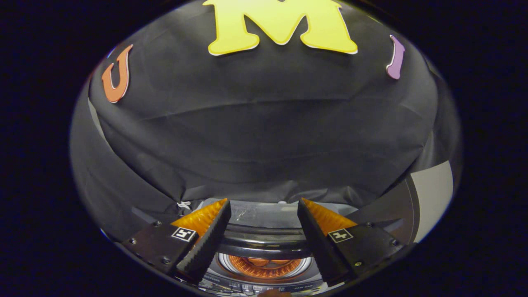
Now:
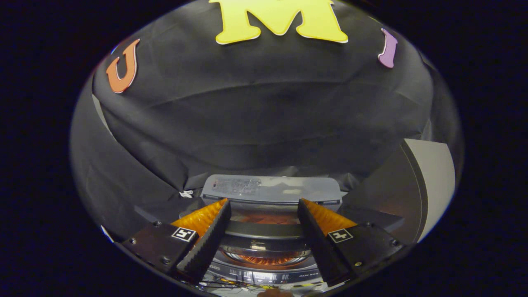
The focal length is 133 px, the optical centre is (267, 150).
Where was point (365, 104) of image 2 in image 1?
[369, 120]
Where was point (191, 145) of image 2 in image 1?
[188, 159]
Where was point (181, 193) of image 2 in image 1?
[179, 203]
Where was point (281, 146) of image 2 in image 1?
[281, 163]
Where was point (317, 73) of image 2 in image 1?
[321, 88]
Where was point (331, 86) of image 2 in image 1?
[336, 102]
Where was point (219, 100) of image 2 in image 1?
[215, 117]
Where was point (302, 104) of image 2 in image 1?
[304, 122]
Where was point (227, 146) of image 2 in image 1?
[225, 162]
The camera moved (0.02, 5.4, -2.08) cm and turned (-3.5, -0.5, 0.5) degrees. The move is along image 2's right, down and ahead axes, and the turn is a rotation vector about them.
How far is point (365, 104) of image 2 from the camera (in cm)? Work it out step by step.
In image 1: (369, 120)
Lens distortion: too large to triangulate
Estimated depth ≈ 42.5 cm
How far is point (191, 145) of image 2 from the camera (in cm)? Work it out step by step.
In image 1: (188, 159)
Lens distortion: too large to triangulate
Estimated depth ≈ 62.8 cm
